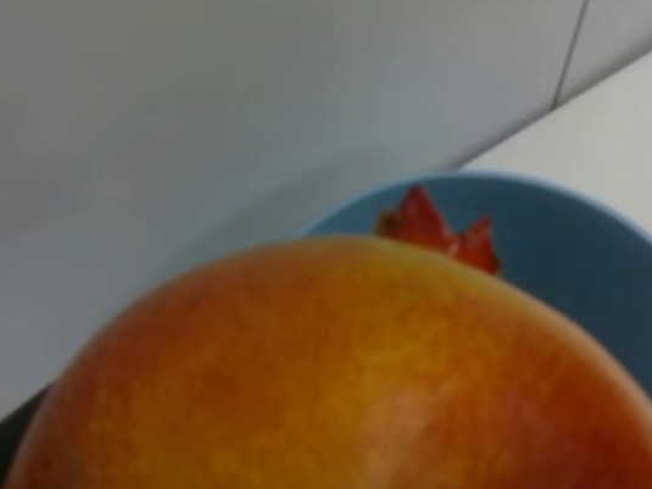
[INFO] the spot at [152, 29] z-depth: 24.5 centimeters
[INFO] the spot at [578, 98] depth beyond the spot at [385, 132]: 9.6 centimeters
[INFO] Distance (the spot at [204, 227], the spot at [578, 98]): 26.6 centimeters
[INFO] the spot at [107, 172] or the spot at [204, 227] nearer camera: the spot at [107, 172]
[INFO] depth to the spot at [107, 68]: 24.6 centimeters
[INFO] distance between the spot at [385, 132] and the spot at [107, 68]: 16.9 centimeters
